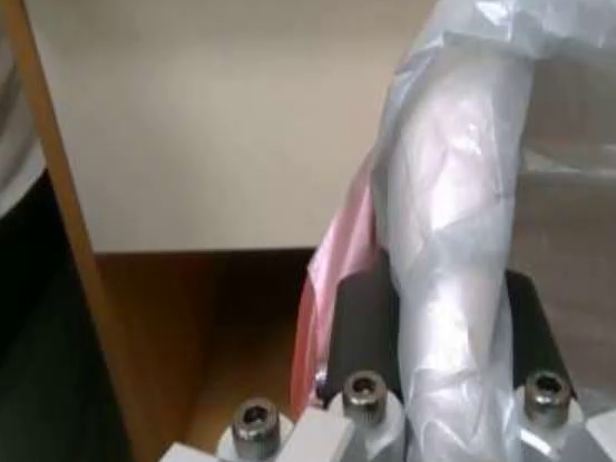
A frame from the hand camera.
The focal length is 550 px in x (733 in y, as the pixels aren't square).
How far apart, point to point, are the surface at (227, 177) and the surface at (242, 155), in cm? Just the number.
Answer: 1.6
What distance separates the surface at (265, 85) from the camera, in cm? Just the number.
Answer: 30.1
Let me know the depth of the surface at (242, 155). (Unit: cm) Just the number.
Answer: 32.2
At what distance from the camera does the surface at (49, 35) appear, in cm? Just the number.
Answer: 30.9
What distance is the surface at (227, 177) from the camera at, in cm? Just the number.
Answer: 33.1
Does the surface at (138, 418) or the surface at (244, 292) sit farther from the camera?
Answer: surface at (244, 292)
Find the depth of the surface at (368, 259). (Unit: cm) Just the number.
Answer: 14.4
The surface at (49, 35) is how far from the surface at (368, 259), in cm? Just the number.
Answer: 23.9
